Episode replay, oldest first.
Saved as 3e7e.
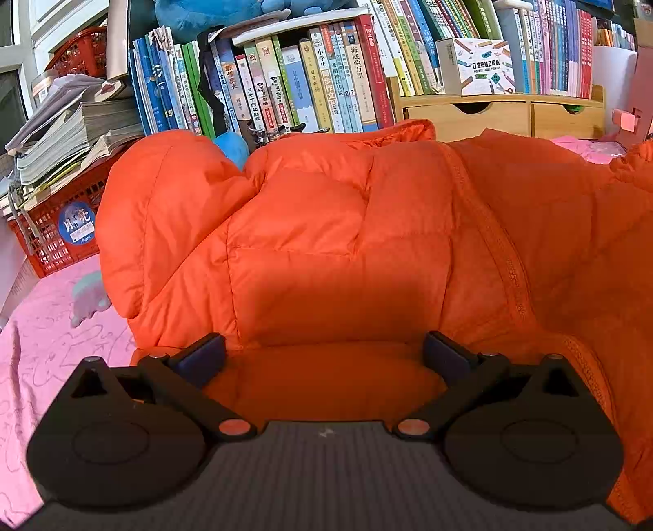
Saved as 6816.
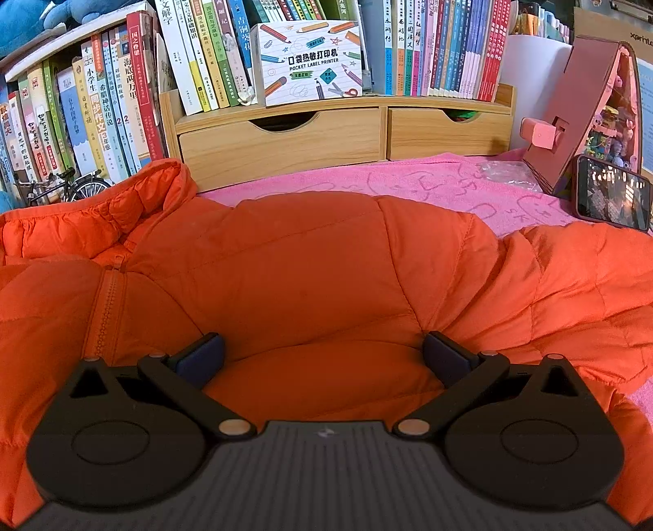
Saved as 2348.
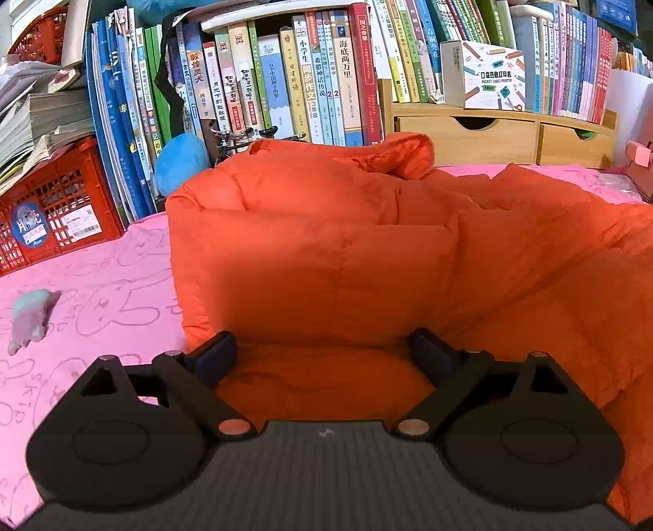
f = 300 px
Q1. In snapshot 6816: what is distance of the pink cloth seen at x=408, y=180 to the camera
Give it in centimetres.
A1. About 32.2 cm

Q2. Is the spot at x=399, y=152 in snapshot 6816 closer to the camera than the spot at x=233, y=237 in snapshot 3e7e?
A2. No

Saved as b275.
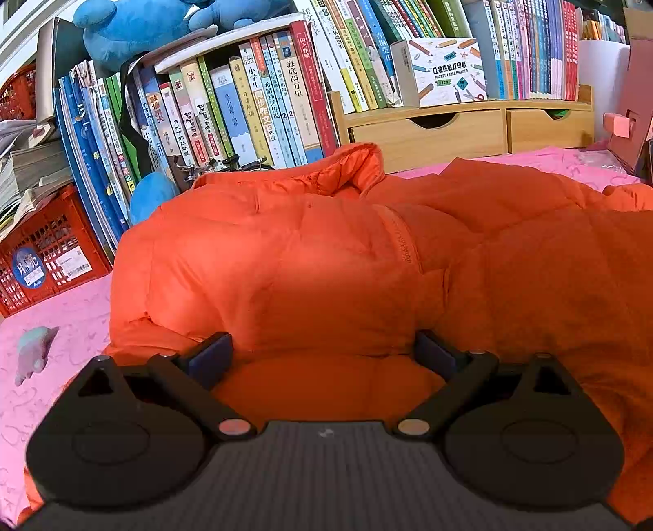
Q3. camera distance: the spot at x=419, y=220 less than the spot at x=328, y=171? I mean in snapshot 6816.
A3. Yes

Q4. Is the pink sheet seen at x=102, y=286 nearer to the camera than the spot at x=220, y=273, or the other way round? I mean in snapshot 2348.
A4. The spot at x=220, y=273

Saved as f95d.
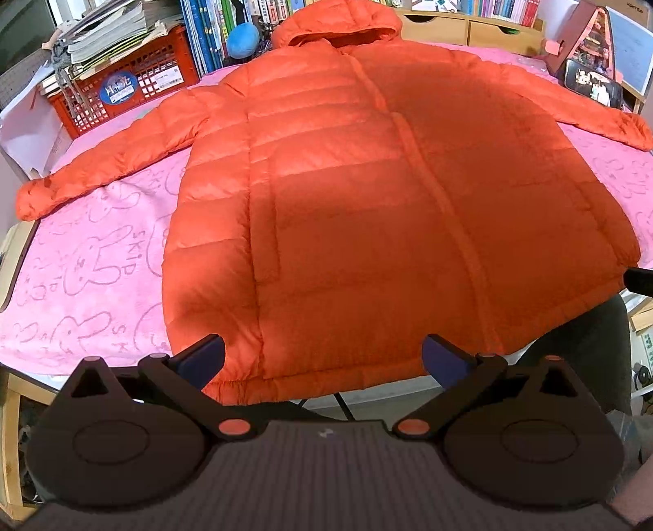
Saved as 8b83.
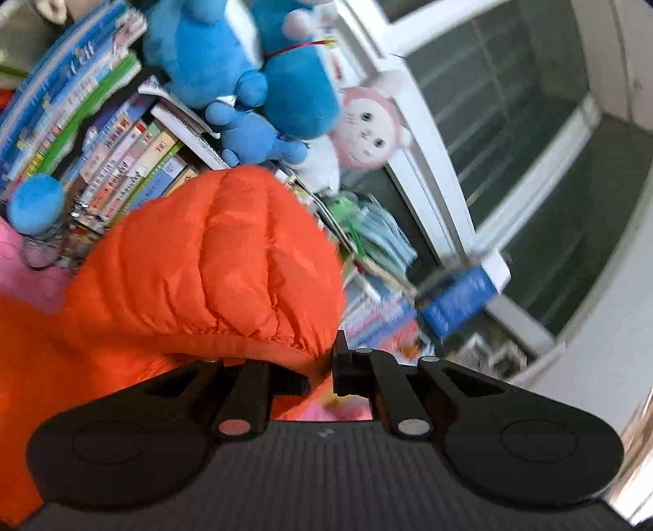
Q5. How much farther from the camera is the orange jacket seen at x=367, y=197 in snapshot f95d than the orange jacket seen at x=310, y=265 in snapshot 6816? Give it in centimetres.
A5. 8.2 cm

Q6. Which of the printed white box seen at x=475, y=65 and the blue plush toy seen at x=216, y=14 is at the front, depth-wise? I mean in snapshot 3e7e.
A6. The blue plush toy

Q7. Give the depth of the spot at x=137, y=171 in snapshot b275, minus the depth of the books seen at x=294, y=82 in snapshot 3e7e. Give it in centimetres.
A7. -6.3 cm

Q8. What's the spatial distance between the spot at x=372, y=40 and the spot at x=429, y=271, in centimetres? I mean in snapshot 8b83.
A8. About 69.9 cm

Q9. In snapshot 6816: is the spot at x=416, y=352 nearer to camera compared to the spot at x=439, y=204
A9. Yes

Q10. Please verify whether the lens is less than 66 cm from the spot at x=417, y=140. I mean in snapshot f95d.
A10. Yes

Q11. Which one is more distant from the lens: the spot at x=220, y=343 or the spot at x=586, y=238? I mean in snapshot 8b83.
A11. The spot at x=586, y=238

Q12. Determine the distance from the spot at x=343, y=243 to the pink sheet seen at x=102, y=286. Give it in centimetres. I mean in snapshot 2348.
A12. About 26.0 cm

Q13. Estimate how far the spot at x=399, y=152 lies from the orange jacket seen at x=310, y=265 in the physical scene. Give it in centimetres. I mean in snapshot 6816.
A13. About 26.7 cm

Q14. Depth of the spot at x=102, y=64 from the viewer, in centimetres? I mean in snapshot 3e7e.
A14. About 28.0 cm

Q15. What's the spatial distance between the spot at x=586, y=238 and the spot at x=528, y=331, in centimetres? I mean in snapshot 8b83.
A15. About 121.6 cm

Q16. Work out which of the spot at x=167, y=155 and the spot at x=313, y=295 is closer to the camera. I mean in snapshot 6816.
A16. The spot at x=313, y=295

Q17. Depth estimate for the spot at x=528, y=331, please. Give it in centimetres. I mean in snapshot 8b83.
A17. About 69.3 cm

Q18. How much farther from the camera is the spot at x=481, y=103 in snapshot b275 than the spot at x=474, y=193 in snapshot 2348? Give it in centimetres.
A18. 14.9 cm

